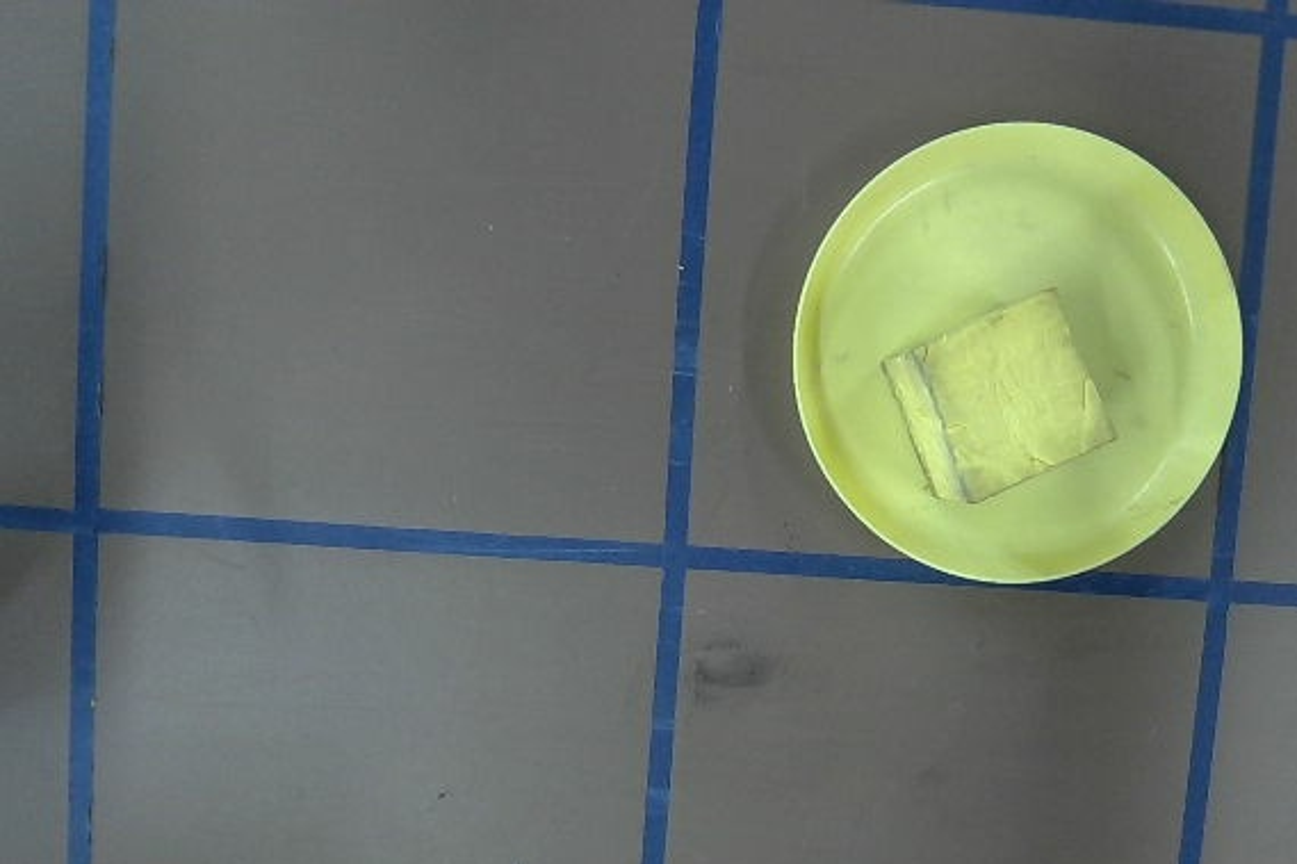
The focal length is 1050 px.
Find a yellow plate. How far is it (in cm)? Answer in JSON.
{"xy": [994, 215], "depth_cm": 44.2}
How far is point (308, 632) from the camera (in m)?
0.447
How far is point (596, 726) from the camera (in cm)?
45.6
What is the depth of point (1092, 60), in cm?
44.0
